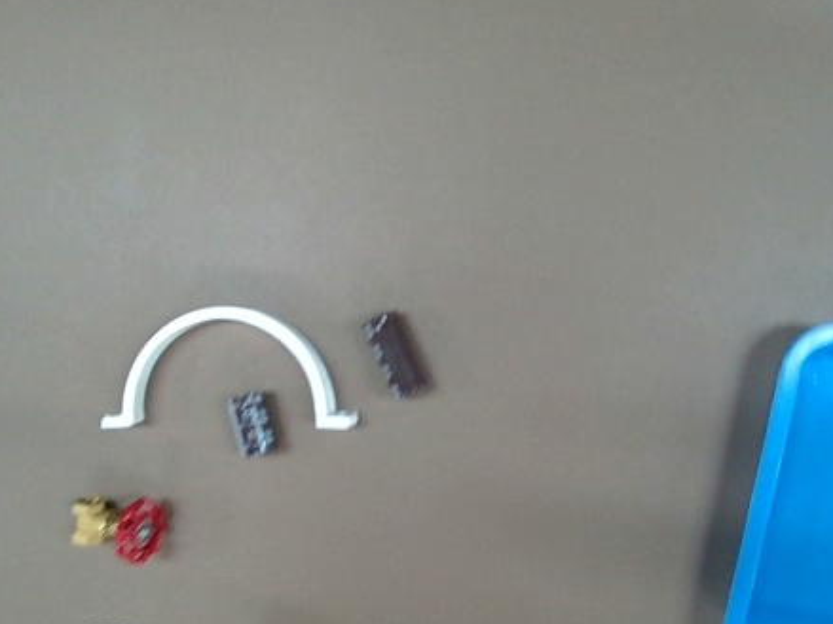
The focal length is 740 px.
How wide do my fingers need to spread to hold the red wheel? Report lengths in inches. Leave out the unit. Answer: 1.5
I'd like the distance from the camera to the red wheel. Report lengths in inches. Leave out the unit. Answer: 22.5
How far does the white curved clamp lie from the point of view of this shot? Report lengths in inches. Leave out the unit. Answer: 21.8
